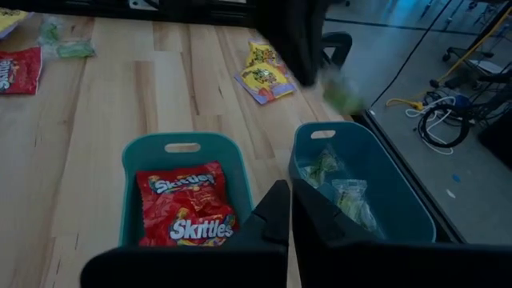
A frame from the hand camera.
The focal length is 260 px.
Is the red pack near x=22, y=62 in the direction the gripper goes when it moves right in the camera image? No.
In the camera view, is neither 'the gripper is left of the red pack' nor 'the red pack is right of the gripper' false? No.
